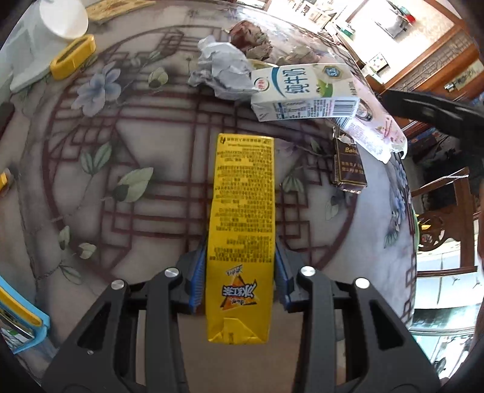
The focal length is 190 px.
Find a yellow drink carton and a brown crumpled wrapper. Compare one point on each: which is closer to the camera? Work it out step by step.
Yellow drink carton: at (242, 218), depth: about 9.9 cm
Brown crumpled wrapper: at (250, 39), depth: about 19.4 cm
Comparison: 9.9 < 19.4
Closer to the camera: yellow drink carton
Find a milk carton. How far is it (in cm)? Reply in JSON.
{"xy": [305, 90], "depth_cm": 15.2}
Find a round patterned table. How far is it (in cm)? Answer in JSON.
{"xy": [127, 145], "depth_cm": 14.7}
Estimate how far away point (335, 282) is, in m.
0.070
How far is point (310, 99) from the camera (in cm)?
15.3
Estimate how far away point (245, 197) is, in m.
0.102
